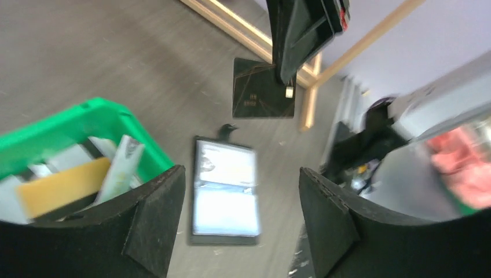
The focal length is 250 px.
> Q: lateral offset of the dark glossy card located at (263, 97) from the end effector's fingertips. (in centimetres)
right: 1.9cm
